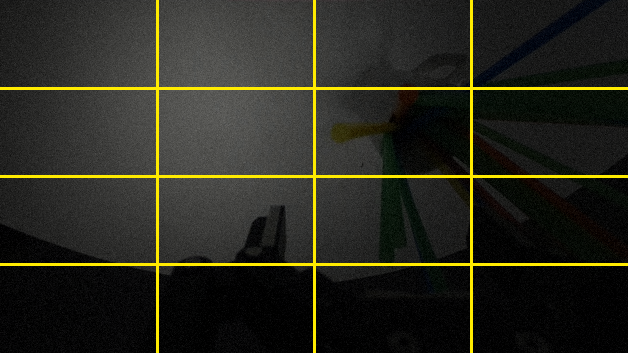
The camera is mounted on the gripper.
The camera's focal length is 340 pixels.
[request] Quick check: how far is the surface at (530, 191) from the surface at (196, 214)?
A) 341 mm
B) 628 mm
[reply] A)
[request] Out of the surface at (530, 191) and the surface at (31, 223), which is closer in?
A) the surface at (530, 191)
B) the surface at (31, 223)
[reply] A)
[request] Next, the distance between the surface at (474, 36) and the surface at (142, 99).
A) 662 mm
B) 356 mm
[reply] B)
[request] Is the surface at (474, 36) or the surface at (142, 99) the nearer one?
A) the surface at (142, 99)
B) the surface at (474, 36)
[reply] A)
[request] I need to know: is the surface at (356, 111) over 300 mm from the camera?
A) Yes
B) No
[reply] A)
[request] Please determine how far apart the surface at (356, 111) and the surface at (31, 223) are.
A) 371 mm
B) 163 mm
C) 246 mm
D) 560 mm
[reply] A)
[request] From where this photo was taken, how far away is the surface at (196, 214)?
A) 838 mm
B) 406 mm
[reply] B)
